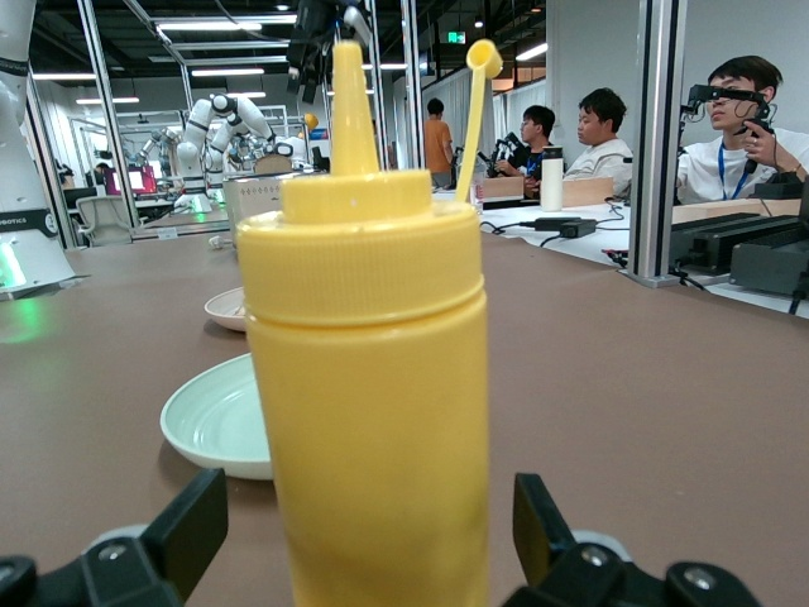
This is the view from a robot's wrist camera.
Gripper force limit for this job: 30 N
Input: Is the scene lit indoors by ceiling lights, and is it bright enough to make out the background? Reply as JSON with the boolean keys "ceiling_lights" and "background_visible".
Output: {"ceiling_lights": true, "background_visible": true}
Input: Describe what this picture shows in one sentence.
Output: A yellow squeeze bottle stands on a brown table between two black gripper fingers, with plates behind it and people and white robot arms in the background.
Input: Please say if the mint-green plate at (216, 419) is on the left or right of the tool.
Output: Measured against the claw, the mint-green plate at (216, 419) lies left.
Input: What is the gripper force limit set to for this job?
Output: The gripper force limit is set to 30 N.
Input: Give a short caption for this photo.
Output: Yellow squeeze bottle in a robotics lab
